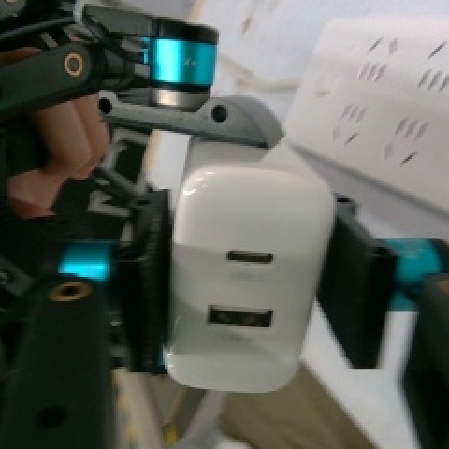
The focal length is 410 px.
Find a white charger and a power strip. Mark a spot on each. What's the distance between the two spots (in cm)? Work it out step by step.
White charger: pixel (253, 210), depth ≈ 8.4 cm
Power strip: pixel (444, 107), depth ≈ 19.2 cm
Difference across the image ≈ 11.8 cm
Depth difference = 19.2 − 8.4 = 10.8 cm
Distance = √(difference across the image² + depth difference²) = √(11.8² + 10.8²) = 16.0 cm
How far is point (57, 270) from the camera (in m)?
0.087
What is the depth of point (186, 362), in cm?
9.7
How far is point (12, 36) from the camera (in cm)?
11.4
